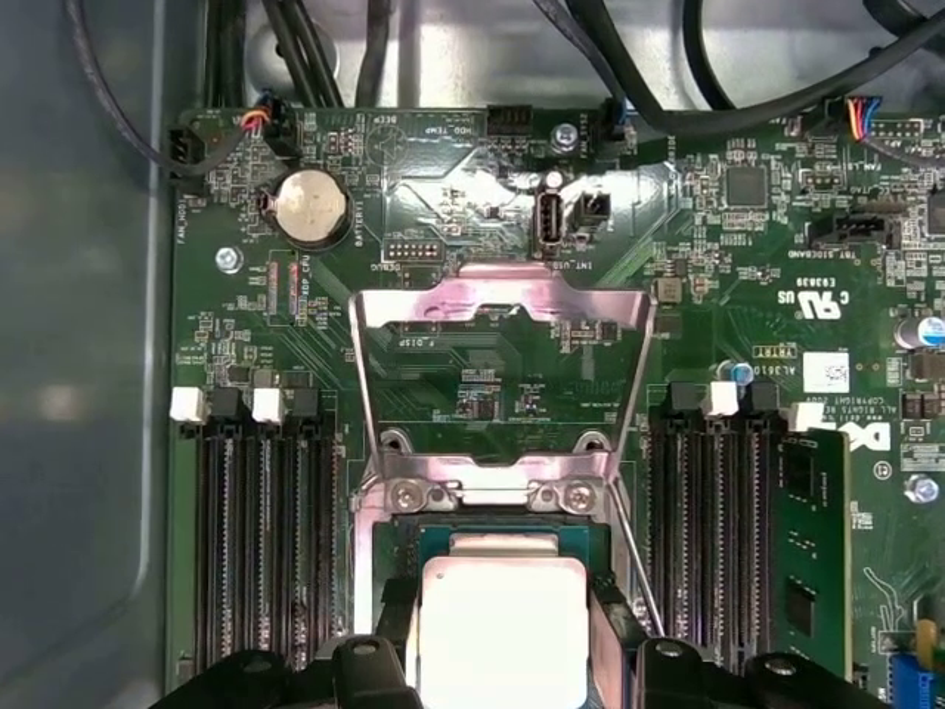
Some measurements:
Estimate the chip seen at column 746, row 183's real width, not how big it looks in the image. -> 0.012 metres.
